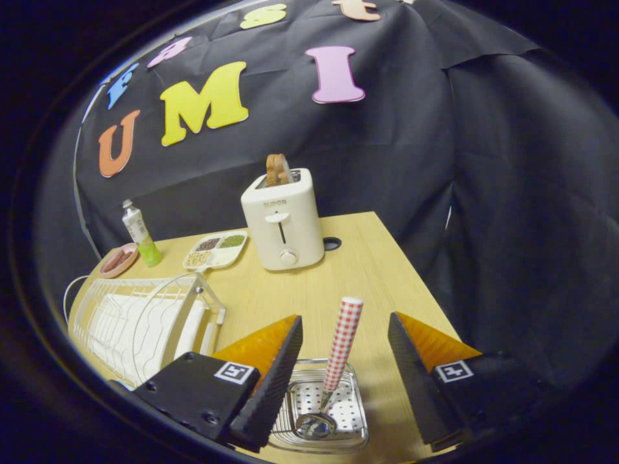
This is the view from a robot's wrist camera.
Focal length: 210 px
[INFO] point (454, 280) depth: 65 cm
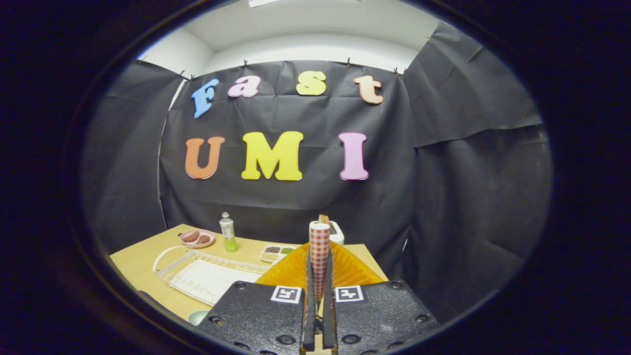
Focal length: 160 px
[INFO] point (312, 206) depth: 86 cm
